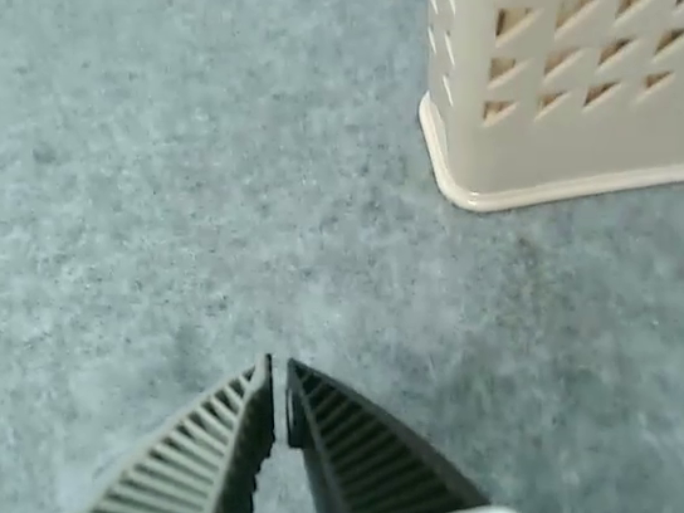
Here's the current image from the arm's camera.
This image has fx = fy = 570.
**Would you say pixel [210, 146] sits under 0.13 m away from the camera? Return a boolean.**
False

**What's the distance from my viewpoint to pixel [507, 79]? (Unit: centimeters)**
It's about 16.9 cm away.

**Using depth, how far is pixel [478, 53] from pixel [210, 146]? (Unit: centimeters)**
Straight line: 13.7 cm.

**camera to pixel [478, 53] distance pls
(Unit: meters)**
Looks like 0.163 m.

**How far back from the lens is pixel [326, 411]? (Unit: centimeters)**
10.3 cm, roughly.

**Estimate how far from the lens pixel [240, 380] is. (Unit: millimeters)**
Estimated at 112 mm.

